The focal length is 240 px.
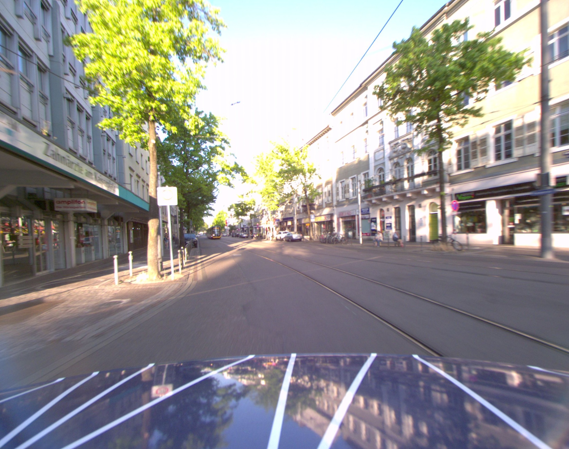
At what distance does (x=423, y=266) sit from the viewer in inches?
368

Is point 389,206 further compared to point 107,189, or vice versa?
point 389,206

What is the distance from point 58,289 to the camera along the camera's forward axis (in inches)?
306

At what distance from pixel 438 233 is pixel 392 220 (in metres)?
4.70

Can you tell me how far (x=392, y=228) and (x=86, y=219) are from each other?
2329 centimetres

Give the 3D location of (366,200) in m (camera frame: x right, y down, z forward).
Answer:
(8.69, -2.47, 24.46)

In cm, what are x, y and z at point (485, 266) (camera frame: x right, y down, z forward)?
(785, 165, 876)

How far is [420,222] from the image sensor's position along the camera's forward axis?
1947cm

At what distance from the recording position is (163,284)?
851 cm

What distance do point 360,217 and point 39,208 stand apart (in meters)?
21.1

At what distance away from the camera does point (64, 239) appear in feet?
37.8

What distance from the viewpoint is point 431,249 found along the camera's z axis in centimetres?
1422

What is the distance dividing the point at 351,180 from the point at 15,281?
27953mm

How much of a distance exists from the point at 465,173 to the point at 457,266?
33.9 feet

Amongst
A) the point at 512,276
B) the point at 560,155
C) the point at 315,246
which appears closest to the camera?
the point at 512,276

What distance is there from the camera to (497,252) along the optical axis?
12236mm

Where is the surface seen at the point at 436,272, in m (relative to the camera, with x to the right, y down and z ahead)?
(5.38, 1.69, 8.00)

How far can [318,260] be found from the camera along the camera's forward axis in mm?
12529

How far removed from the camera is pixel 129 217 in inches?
812

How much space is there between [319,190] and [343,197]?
6.34 meters

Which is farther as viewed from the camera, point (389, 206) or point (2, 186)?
point (389, 206)

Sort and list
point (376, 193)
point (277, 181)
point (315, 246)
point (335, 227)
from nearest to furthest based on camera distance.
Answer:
point (315, 246)
point (376, 193)
point (335, 227)
point (277, 181)

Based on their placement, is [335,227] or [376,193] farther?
[335,227]
